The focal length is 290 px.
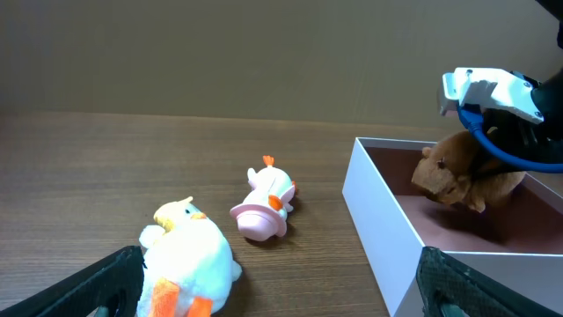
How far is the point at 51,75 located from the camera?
537 mm

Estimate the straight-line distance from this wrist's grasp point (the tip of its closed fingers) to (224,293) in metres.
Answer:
0.163

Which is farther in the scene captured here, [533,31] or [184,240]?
[533,31]

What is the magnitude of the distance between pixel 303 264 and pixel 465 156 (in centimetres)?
21.6

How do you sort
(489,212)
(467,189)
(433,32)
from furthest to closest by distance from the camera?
(433,32)
(489,212)
(467,189)

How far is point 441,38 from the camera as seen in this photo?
0.578m

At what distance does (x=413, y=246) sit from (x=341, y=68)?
0.450 metres

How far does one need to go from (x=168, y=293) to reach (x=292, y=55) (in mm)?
485

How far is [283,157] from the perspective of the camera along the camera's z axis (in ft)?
1.622

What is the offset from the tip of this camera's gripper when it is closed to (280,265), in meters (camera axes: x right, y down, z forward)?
(-0.002, 0.077, 0.204)

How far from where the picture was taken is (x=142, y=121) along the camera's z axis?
557 millimetres

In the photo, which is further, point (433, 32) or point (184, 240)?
point (433, 32)

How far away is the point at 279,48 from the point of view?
0.556m

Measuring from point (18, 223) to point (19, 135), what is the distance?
248mm

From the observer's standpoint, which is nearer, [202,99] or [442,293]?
[442,293]

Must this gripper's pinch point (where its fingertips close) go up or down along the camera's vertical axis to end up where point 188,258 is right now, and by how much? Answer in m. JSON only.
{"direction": "down", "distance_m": 0.041}

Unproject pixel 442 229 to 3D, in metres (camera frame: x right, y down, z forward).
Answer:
(0.209, 0.091, 0.370)

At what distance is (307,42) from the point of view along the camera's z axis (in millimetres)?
556

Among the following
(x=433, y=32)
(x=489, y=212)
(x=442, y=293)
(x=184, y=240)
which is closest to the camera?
(x=442, y=293)

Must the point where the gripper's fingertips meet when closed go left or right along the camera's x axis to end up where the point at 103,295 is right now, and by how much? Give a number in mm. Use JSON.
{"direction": "left", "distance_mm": 47}

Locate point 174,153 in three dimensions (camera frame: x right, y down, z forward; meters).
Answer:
(-0.178, -0.010, 0.469)

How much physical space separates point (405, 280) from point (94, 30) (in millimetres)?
611

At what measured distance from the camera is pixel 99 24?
501 millimetres

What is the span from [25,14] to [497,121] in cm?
71.1

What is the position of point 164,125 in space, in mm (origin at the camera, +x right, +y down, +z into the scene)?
(-231, -66, 555)

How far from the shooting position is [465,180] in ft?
1.070

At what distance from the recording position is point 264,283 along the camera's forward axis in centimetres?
27.9
